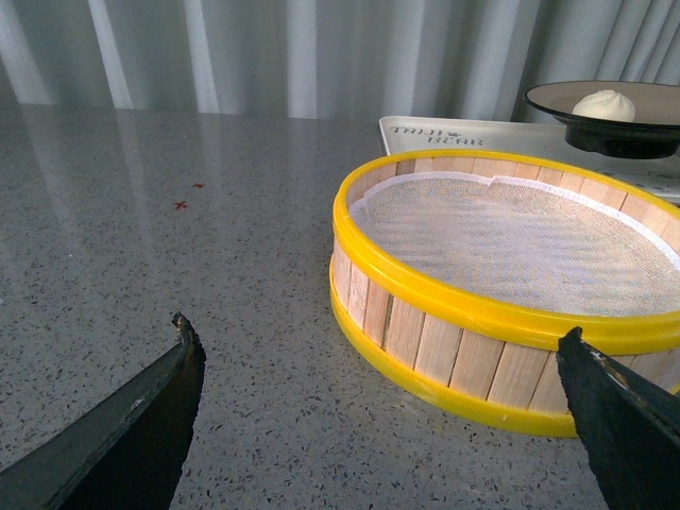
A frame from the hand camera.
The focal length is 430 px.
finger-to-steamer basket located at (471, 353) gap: 4 inches
